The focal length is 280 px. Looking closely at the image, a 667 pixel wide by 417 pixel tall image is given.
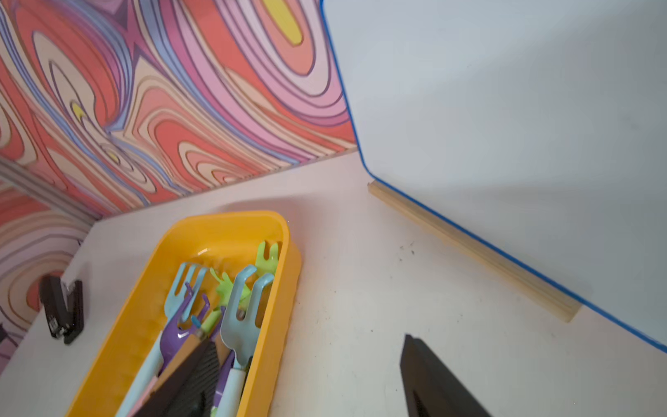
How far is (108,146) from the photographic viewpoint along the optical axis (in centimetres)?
55.1

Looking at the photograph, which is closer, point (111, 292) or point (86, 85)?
point (86, 85)

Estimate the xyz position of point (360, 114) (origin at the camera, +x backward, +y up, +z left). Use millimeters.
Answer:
(-295, 94, -28)

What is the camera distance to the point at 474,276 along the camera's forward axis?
302mm

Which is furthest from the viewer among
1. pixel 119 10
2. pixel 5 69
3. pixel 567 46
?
pixel 5 69

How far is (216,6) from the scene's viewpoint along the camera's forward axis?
34.6cm

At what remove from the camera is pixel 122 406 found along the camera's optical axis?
13.17 inches

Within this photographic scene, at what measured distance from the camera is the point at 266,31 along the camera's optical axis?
365 millimetres

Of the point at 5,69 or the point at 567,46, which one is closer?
the point at 567,46

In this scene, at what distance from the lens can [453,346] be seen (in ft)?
0.905

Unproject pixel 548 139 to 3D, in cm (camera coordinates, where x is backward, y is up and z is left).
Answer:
(-16.3, 3.6, -12.0)

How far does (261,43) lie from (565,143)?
36.6cm

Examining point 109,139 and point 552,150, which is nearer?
point 552,150

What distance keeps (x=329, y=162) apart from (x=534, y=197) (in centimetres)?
32.8

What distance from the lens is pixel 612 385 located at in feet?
0.754

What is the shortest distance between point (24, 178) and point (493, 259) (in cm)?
97.0

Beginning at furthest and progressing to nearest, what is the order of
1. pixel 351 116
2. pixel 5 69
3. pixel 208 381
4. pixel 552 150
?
pixel 5 69, pixel 351 116, pixel 552 150, pixel 208 381

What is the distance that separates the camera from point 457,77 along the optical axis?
18.0cm

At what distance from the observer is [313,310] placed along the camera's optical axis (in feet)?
1.135

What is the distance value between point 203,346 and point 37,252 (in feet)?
2.917

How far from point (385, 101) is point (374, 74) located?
2.4 cm

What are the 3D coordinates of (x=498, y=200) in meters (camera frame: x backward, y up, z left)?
(-0.222, 0.006, -0.125)

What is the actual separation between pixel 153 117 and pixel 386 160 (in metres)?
0.444
